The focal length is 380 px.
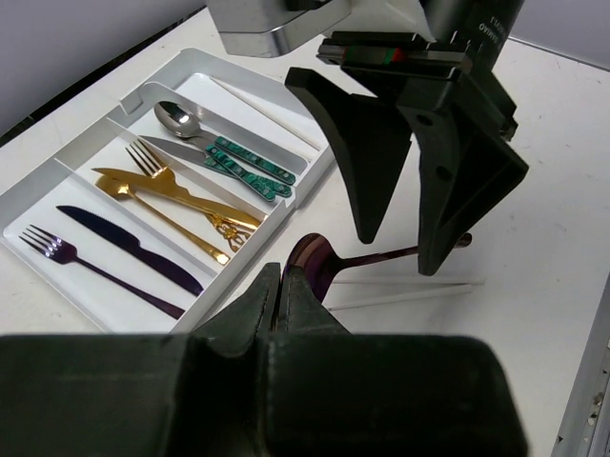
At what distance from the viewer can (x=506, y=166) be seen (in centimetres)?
19.3

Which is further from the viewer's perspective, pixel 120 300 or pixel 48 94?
pixel 48 94

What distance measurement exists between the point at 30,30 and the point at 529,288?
2.169ft

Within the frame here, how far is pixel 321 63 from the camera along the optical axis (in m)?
0.567

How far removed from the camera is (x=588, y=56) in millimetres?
605

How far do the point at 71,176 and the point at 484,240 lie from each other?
491mm

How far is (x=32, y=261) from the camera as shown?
15.79 inches

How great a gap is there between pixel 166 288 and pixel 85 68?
0.398m

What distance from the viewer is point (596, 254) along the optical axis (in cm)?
39.7

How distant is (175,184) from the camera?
441 mm

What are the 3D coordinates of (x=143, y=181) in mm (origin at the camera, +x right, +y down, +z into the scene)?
(-181, -60, 438)

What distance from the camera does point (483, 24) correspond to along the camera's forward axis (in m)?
0.160

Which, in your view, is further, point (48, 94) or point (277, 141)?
point (48, 94)

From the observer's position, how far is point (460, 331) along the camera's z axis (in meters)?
0.358

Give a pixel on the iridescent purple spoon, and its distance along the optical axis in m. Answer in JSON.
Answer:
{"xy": [310, 258], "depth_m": 0.160}

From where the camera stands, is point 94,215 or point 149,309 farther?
point 94,215

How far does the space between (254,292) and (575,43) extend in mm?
748

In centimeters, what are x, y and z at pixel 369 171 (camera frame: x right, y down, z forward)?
(4.4, -3.7, 22.9)
